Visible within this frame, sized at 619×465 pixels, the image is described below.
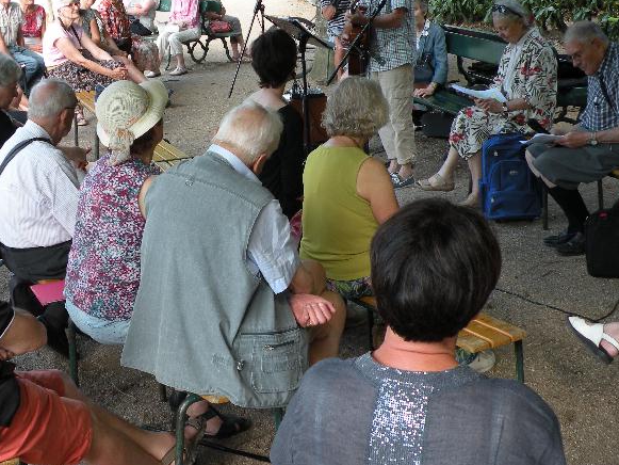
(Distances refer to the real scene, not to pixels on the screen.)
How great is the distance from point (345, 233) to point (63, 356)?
1.58m

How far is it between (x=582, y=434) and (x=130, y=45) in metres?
7.56

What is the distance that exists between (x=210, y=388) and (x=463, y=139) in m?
3.54

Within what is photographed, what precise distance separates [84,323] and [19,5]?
7.44m

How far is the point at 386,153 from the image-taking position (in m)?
7.06

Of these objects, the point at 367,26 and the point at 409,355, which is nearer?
the point at 409,355

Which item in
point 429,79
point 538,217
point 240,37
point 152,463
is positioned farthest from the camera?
point 240,37

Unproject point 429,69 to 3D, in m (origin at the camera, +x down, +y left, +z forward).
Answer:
(-1.39, -1.03, 7.84)

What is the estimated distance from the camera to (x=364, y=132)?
12.3 feet

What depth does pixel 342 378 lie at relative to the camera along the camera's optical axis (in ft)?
5.65

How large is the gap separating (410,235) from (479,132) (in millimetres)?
4352

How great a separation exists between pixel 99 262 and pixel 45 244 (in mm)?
772

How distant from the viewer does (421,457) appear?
1.64 meters

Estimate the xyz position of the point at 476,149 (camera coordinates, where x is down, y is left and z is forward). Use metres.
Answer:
(-0.54, -1.08, 5.96)

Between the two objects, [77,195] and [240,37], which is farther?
[240,37]

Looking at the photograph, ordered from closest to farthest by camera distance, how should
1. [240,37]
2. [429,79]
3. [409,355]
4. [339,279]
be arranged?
[409,355], [339,279], [429,79], [240,37]

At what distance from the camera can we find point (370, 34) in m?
6.52

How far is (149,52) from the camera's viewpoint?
10.7 m

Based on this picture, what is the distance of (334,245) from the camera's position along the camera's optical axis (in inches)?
148

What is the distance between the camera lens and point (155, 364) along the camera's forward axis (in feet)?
9.82

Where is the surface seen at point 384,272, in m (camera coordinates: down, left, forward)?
(0.07, -0.14, 1.74)

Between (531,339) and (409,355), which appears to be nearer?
(409,355)

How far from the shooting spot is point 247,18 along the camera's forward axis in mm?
17150
